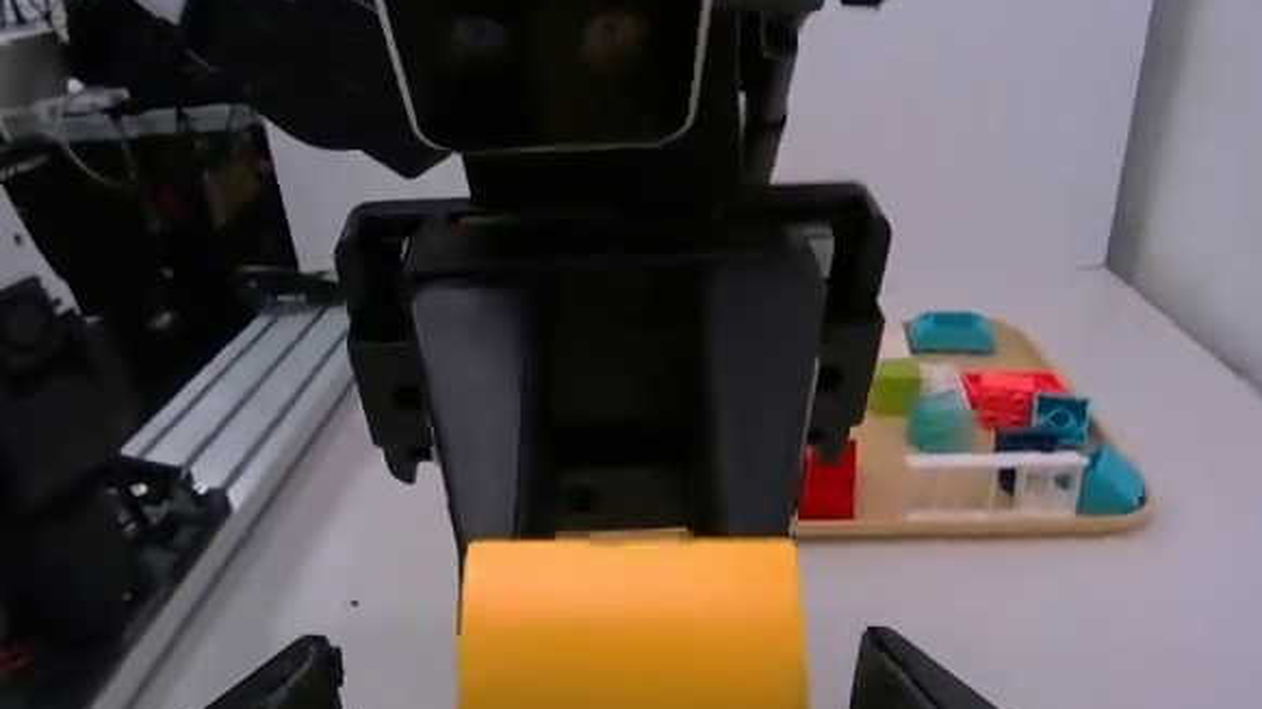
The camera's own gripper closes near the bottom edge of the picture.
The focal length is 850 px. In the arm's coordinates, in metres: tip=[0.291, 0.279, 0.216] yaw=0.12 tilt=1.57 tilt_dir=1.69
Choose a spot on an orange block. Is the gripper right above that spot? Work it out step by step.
Orange block: pixel (636, 642)
Going straight down, the gripper lands at: (598, 679)
Gap right in the picture ≈ 0.004 m
Gap up in the picture ≈ -0.012 m (measured parallel to the ground, though from here the point appears above the landing spot)
Picture right, in the arm's axes = (cos(yaw), sin(yaw)) = (cos(0.12), sin(0.12)) = (0.993, 0.120)
Picture up, in the arm's axes = (-sin(yaw), cos(yaw)) = (-0.120, 0.993)
Move = gap right * picture right + gap up * picture up = 0.004 * (0.993, 0.120) + (-0.012) * (-0.120, 0.993) = (0.005, -0.011) m
New position = tip + move = (0.291, 0.279) + (0.005, -0.011) = (0.296, 0.268) m
Length of the move = sqrt(0.005^2 + (-0.011)^2) = 0.012 m
Lined up (within 0.02 m)? 0.012 < 0.02, so yes
